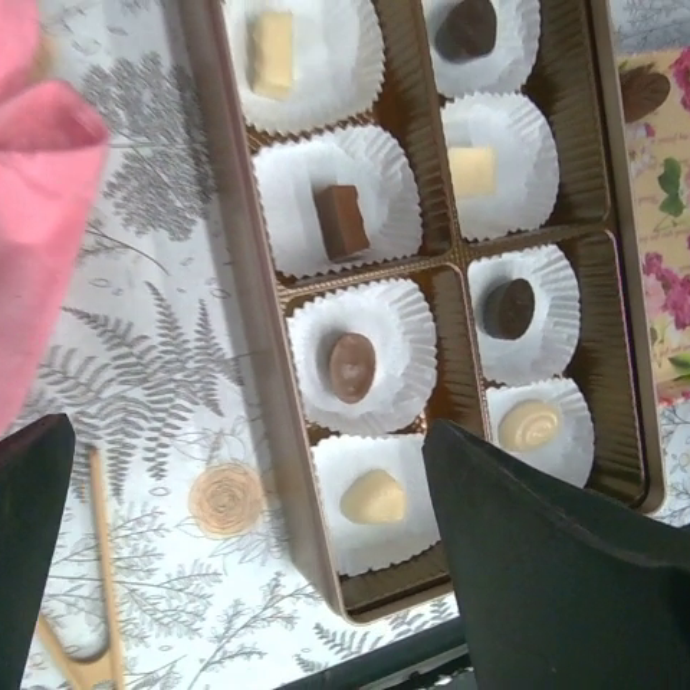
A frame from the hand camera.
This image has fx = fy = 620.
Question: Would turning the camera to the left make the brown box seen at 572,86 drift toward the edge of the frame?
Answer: yes

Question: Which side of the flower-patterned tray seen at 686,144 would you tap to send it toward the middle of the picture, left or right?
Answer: right

